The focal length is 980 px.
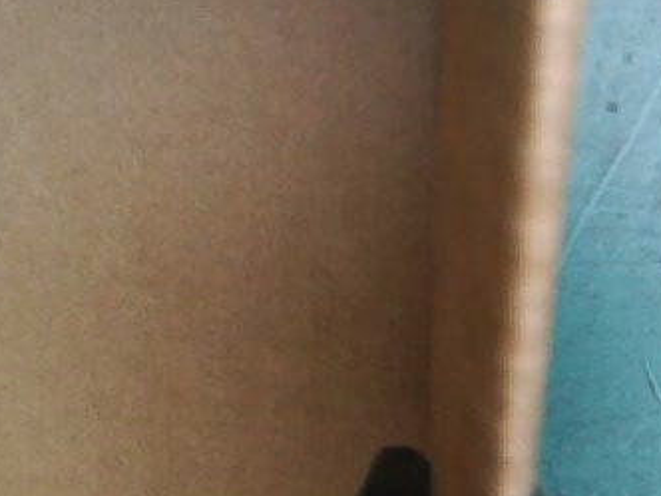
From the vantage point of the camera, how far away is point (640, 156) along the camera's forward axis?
7.34 inches

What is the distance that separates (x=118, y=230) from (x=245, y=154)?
2.6cm

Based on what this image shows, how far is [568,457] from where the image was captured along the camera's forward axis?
0.637ft

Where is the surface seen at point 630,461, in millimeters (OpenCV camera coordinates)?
(60, 43, 192)

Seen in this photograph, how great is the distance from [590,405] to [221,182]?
85 millimetres

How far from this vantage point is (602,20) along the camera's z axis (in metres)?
0.185

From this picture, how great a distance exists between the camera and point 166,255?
0.572 ft

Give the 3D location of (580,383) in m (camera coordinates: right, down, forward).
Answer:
(0.050, 0.027, 0.192)

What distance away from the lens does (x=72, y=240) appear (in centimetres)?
17.6

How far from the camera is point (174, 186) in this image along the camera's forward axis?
0.172 metres

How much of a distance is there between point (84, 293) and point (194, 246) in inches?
0.84

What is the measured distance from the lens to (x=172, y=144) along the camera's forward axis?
171 millimetres

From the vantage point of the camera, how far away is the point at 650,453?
192mm

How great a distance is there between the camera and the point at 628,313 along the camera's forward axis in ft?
0.622

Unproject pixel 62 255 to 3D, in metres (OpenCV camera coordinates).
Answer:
(-0.046, 0.001, 0.177)

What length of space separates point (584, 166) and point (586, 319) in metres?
0.030

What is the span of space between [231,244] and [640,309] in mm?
81

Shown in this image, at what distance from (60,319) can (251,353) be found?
0.112 ft
